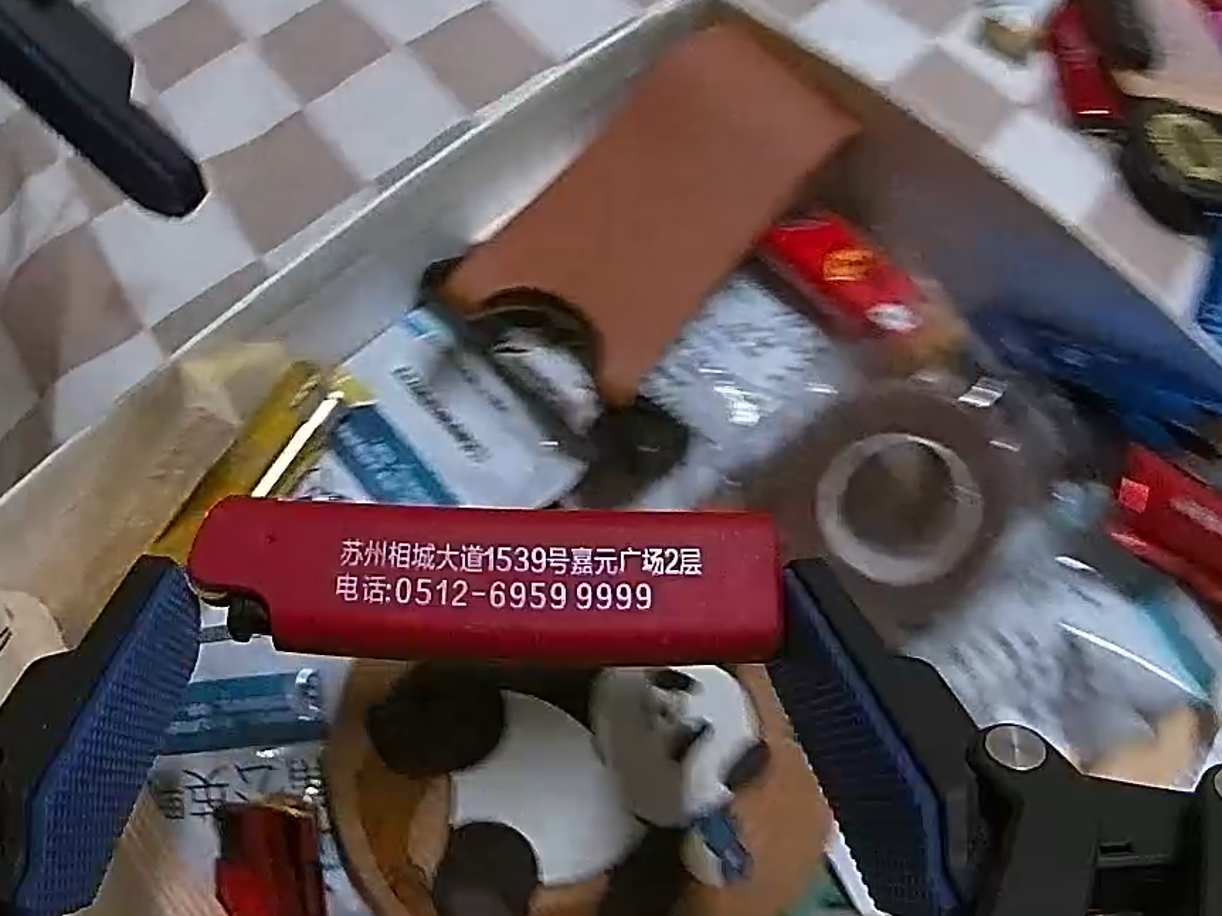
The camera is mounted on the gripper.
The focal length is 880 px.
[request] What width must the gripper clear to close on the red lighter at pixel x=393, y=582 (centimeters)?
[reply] 1.9 cm
